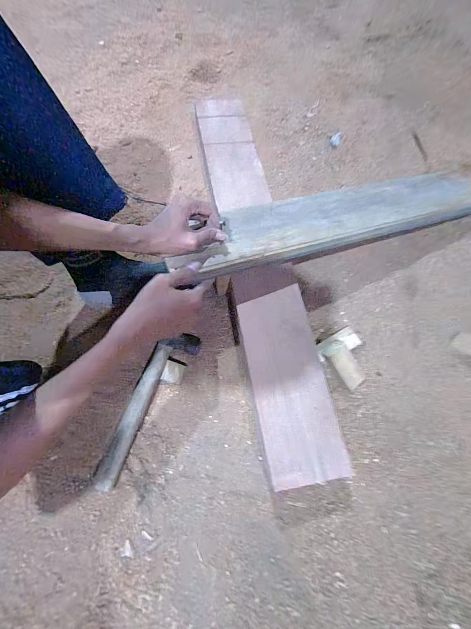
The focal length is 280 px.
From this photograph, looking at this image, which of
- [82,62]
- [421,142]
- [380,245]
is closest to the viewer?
[380,245]

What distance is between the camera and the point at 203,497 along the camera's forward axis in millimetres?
428

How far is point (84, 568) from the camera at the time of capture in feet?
1.280

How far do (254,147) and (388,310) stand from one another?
0.458m

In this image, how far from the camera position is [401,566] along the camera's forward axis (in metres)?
0.390

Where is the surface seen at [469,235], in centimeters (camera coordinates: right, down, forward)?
(50.8, -17.2, 60.4)

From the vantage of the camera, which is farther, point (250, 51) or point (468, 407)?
point (250, 51)

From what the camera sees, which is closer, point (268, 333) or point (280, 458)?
point (280, 458)

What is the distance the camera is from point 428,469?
439 millimetres

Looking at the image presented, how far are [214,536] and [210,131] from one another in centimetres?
77.4

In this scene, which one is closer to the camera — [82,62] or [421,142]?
[421,142]

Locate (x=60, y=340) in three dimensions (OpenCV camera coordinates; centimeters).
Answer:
(-31.5, 4.6, 50.1)

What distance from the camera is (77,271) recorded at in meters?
0.440

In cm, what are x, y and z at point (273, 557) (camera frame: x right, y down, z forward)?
(5.5, 34.9, 40.0)

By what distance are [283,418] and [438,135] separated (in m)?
0.827

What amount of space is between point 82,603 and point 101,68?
1.231m

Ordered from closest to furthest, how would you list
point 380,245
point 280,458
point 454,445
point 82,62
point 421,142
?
1. point 280,458
2. point 454,445
3. point 380,245
4. point 421,142
5. point 82,62

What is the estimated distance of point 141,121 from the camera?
0.726 meters

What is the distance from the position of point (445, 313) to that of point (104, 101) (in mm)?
984

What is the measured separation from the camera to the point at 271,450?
0.398 metres

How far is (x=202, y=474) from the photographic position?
1.440ft

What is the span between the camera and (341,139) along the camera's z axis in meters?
0.710

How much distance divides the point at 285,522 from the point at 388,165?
788 millimetres
